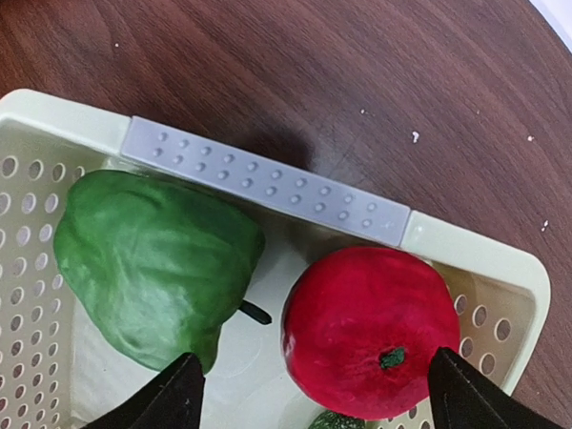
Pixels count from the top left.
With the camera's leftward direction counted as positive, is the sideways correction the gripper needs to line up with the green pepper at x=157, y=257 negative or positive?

Positive.

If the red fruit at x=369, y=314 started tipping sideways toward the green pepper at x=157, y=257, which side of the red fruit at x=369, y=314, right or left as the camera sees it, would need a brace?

Left.

